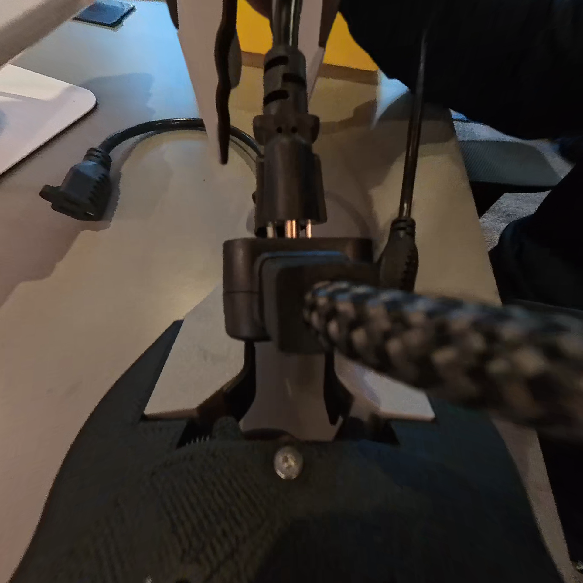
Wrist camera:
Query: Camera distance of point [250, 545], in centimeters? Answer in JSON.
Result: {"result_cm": 4.0}
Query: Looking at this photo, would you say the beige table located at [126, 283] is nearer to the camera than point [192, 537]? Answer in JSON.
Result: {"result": false}
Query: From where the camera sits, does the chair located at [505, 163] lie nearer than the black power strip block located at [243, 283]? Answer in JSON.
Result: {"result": false}
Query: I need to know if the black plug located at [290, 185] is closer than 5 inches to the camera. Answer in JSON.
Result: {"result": true}
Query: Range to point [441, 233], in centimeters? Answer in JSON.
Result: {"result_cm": 21.8}
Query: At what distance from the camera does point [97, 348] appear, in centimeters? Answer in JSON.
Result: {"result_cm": 15.7}
